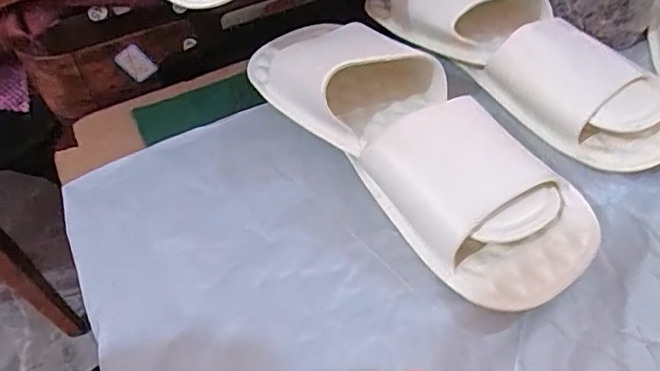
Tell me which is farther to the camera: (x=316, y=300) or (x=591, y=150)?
(x=591, y=150)

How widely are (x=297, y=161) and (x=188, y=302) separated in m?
0.131

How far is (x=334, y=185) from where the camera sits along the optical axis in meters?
0.399

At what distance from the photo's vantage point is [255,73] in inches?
18.14

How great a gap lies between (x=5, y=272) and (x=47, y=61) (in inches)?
22.82

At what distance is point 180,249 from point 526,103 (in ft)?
0.891

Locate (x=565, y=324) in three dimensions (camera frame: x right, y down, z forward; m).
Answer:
(0.138, 0.081, 0.325)

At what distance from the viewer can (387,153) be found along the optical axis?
340mm

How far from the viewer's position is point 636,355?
31.1 centimetres

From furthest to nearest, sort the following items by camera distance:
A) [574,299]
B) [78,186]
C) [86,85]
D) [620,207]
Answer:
[86,85] → [78,186] → [620,207] → [574,299]

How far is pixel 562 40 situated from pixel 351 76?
0.161m

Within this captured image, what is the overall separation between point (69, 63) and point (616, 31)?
0.454m

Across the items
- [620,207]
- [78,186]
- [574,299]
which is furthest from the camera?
[78,186]

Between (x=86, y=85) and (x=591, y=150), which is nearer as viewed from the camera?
(x=591, y=150)

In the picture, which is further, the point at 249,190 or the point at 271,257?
the point at 249,190

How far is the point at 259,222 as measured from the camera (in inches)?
15.00

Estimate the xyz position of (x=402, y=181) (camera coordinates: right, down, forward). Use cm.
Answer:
(4.5, -0.2, 34.3)

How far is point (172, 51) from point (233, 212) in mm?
179

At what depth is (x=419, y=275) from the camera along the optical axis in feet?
1.154

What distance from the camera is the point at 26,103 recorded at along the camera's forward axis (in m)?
0.748

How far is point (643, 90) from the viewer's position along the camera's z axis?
0.408m

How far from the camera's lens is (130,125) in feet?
1.524

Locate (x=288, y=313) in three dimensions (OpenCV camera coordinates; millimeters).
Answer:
(-25, 78, 338)
